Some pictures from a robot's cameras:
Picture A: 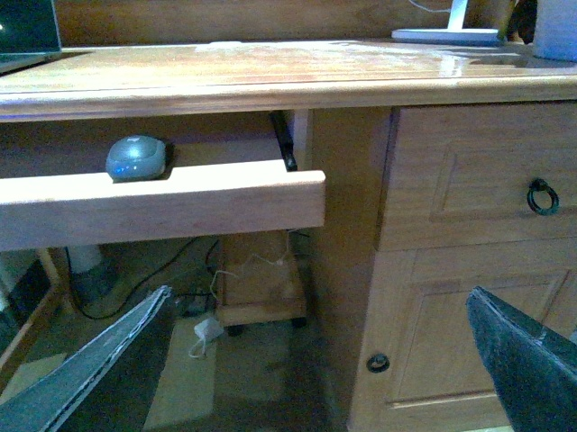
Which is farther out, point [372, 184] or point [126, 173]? point [372, 184]
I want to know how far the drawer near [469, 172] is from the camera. 43 cm
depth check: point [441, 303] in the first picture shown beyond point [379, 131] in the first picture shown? yes
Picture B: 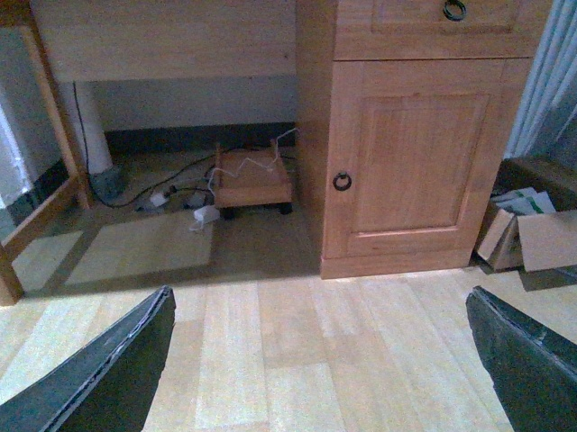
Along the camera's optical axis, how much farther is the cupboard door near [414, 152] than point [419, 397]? 14 cm
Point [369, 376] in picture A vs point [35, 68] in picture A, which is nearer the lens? point [35, 68] in picture A
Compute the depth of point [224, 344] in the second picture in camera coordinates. 77 cm
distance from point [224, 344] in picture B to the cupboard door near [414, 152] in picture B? 59 cm
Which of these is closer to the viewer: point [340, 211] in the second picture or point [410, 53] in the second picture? point [410, 53] in the second picture
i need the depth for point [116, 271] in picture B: 98 cm
